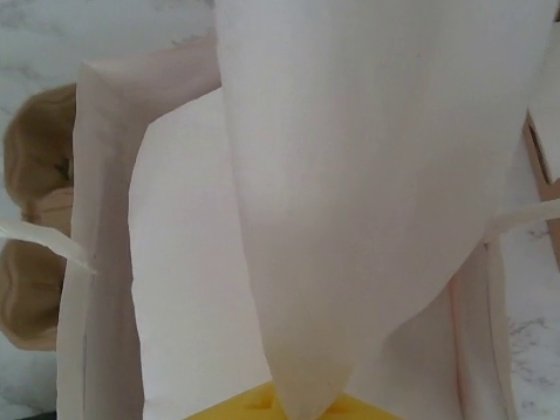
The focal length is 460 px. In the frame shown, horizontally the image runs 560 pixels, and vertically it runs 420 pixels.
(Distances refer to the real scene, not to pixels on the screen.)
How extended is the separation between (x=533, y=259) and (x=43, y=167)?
0.412 meters

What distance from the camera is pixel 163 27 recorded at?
484 mm

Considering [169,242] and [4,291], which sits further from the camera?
[4,291]

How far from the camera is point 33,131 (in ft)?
1.329

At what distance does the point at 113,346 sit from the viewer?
14.4 cm

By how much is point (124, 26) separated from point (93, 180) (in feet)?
1.343

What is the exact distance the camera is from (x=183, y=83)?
0.164 meters

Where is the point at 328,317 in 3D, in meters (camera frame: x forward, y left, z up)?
(0.079, -0.008, -0.019)

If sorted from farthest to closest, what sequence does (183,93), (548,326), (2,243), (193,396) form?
(2,243) → (548,326) → (183,93) → (193,396)

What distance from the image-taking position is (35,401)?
40.2 centimetres

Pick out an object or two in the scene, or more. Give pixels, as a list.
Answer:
- white paper sheet (377, 156)

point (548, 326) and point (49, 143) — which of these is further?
point (49, 143)

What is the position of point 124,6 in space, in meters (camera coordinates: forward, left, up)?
(0.503, 0.165, 0.217)

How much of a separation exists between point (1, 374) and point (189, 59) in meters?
0.397

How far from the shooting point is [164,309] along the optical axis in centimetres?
12.0

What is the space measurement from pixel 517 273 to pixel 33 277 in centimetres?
38.1

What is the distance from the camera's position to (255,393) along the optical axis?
0.082 meters

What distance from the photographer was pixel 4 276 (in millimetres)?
357
